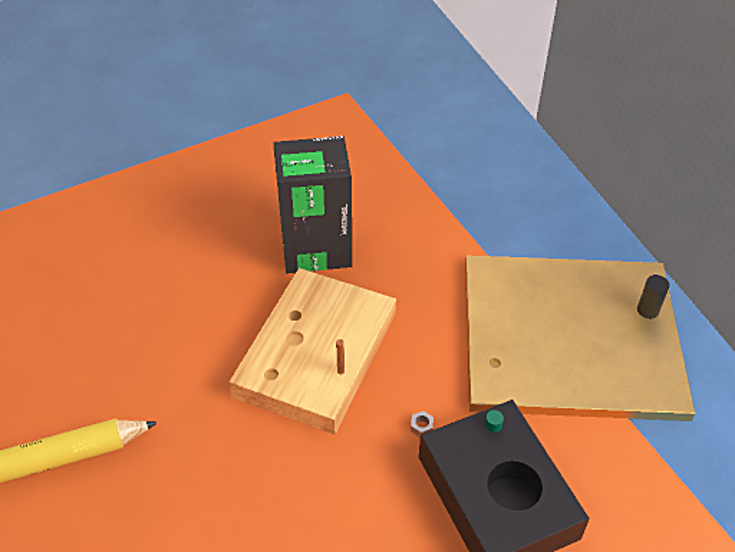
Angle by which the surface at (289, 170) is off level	0°
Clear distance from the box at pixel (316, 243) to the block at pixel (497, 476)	15.0 centimetres
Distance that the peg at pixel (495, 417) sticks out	0.8 centimetres
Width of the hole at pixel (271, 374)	0.9 centimetres
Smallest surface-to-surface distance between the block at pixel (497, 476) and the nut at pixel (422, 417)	1.1 centimetres
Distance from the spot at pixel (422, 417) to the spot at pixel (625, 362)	13.2 centimetres
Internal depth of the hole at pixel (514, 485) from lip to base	1.9 centimetres
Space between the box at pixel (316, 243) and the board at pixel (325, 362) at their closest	1.0 centimetres
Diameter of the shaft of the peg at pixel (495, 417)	1.0 centimetres
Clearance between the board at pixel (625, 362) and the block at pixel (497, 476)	0.6 centimetres
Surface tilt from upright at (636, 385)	90°
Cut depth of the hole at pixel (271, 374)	0.4 centimetres
